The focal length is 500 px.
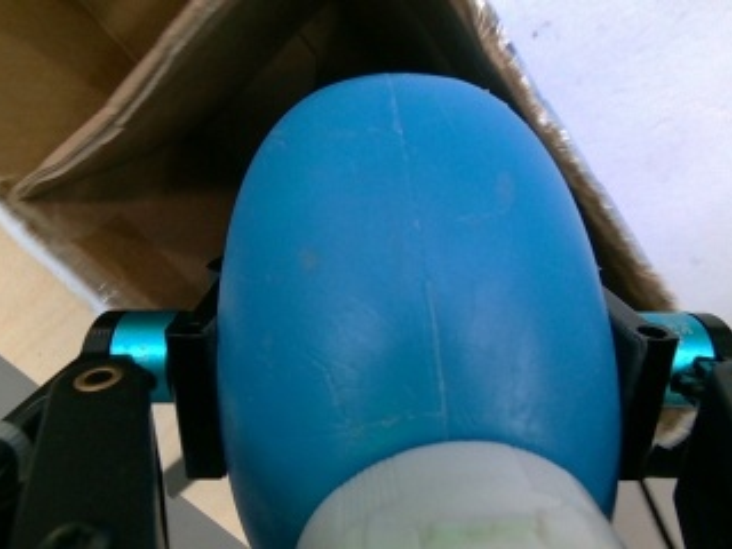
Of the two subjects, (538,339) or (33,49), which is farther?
(33,49)

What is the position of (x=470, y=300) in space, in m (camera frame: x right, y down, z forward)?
(0.014, 0.004, 0.067)

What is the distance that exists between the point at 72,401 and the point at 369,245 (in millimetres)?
46

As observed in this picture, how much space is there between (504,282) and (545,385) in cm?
1.5

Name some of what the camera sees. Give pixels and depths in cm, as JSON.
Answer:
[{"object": "blue bottle", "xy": [408, 309], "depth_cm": 6.7}]

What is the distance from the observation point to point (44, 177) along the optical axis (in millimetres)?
100

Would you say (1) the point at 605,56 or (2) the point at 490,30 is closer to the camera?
(2) the point at 490,30

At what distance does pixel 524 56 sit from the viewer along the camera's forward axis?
0.817ft

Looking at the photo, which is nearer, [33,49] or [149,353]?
[149,353]

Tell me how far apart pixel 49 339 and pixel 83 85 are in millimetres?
200

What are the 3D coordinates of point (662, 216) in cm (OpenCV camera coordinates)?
(16.6, -3.3, 28.0)

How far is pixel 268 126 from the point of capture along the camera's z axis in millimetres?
256

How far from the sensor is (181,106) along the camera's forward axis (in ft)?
0.49

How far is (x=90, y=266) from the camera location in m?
0.10

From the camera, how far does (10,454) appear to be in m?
0.07

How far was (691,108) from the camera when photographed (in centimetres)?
26.1

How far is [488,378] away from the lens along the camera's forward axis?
2.54 inches
